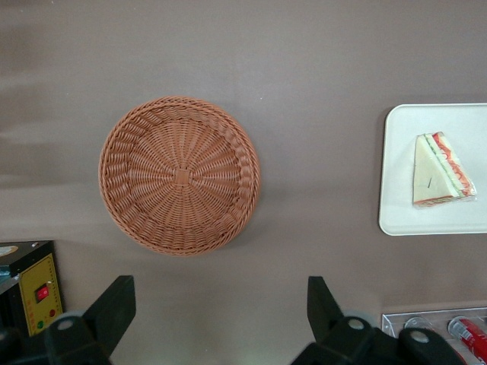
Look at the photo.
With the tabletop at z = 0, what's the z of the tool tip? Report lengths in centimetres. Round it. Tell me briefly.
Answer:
The tool tip's height over the tabletop is 43 cm.
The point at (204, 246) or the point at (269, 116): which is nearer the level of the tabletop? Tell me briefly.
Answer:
The one that's lower is the point at (269, 116).
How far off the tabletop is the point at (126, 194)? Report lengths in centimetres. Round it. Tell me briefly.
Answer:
Measured up from the tabletop, the point at (126, 194) is at 2 cm.
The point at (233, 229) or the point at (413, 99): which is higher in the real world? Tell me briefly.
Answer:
The one that's higher is the point at (233, 229).
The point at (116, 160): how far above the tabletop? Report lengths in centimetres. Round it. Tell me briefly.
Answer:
Measured up from the tabletop, the point at (116, 160) is at 3 cm.
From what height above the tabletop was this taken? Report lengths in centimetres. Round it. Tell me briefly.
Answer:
The lens's height over the tabletop is 58 cm.
